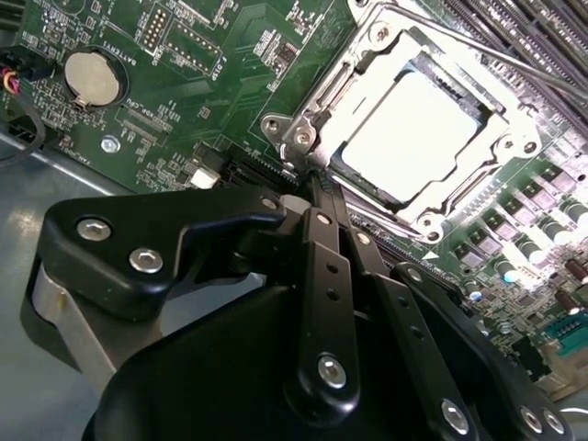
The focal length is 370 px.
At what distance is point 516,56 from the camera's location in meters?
0.135

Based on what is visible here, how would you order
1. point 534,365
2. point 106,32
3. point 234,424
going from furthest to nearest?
1. point 534,365
2. point 106,32
3. point 234,424

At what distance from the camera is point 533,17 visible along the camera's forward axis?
0.418 ft

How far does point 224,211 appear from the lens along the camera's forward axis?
0.102 metres

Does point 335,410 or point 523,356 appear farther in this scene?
point 523,356

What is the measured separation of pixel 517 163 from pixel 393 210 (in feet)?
0.189

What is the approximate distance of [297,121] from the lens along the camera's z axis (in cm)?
14.5

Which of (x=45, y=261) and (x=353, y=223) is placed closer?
(x=45, y=261)

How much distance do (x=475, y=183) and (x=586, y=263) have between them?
88mm

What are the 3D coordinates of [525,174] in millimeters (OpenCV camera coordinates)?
(104, -19, 161)

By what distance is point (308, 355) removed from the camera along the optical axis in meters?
0.066

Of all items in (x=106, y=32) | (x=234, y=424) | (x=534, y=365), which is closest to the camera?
(x=234, y=424)

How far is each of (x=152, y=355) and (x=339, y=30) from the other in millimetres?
123

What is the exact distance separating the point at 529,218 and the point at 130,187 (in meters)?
0.184

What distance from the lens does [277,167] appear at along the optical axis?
0.529 feet

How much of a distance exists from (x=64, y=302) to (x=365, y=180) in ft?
0.392

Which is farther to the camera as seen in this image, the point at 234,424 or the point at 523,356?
the point at 523,356

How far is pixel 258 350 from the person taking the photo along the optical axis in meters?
0.072

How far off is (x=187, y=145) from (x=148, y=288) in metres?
0.099

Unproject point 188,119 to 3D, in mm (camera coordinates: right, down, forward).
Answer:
(-43, -41, 151)

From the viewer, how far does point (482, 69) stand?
0.450 feet

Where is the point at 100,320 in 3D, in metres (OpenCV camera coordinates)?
(-0.038, 0.020, 0.070)

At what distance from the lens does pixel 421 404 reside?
6.6cm
